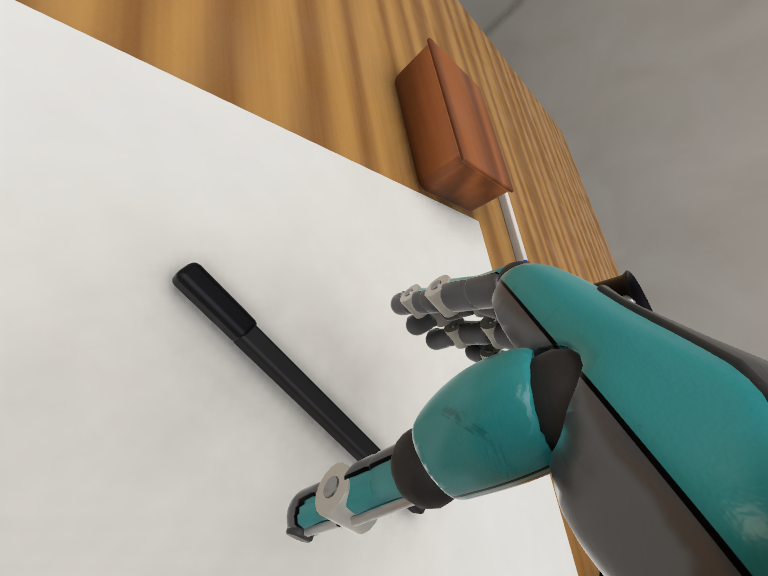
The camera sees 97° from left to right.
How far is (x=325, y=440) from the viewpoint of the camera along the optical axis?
0.15 m

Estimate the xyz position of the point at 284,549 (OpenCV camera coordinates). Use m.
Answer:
(-0.037, 0.097, 0.126)

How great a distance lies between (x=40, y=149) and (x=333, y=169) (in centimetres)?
13.6

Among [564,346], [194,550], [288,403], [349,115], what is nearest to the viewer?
[564,346]

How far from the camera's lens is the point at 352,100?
268mm

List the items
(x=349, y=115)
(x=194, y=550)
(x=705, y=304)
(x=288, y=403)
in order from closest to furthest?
(x=194, y=550) < (x=288, y=403) < (x=349, y=115) < (x=705, y=304)

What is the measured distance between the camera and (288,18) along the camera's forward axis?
244mm

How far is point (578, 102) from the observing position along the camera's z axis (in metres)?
1.70

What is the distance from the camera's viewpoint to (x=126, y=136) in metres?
0.14

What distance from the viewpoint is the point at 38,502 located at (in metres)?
0.09

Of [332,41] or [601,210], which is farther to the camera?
[601,210]

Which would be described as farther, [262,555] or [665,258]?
[665,258]

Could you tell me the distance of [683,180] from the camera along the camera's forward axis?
1387mm

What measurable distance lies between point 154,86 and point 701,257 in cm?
178.7

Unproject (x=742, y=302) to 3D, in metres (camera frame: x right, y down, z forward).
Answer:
(1.309, 0.053, 1.241)

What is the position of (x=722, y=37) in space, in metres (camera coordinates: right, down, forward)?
(1.336, -0.989, 1.342)

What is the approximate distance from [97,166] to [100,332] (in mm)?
62

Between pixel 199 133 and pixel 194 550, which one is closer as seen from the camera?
pixel 194 550

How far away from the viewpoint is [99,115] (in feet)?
0.43

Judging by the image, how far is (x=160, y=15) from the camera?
169 mm

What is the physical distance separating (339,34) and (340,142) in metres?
0.12

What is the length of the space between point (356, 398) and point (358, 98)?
233mm

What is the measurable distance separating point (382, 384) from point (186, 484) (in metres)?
0.10
